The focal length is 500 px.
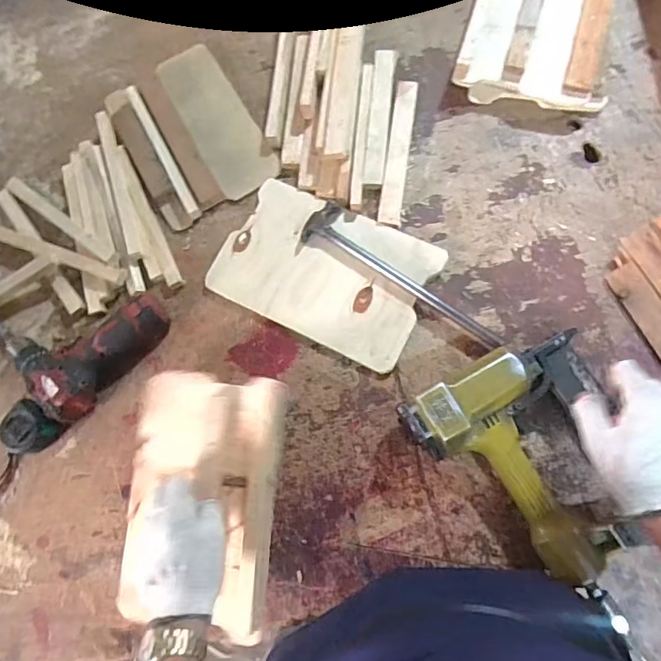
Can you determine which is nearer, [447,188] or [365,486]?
[365,486]

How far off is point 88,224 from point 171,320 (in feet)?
0.604

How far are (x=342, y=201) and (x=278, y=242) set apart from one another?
0.102 m

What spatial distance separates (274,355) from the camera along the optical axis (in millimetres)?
657

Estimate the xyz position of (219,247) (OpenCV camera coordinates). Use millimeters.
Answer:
(-154, -114, 697)

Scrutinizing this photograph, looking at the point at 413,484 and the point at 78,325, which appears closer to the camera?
the point at 413,484

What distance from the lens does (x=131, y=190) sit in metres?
0.714

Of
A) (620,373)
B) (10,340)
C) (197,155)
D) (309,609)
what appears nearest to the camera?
(620,373)

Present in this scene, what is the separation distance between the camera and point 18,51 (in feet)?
2.651

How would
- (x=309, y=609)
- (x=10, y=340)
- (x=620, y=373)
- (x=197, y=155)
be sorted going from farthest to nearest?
(x=197, y=155)
(x=10, y=340)
(x=309, y=609)
(x=620, y=373)

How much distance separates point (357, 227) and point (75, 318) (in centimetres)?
40.2

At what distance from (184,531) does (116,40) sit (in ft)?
2.493

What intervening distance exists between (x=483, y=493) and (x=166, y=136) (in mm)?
645

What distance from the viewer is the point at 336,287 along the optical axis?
2.183ft

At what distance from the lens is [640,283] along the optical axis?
0.605 metres

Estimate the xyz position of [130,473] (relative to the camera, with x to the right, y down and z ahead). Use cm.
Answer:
(-25.0, 17.9, 62.8)

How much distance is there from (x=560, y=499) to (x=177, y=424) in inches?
17.77

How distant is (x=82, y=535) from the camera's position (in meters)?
0.628

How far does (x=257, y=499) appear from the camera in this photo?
554mm

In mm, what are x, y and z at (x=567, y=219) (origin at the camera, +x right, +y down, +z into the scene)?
(310, -145, 659)

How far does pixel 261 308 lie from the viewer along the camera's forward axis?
673 mm

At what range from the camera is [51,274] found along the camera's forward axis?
0.698m
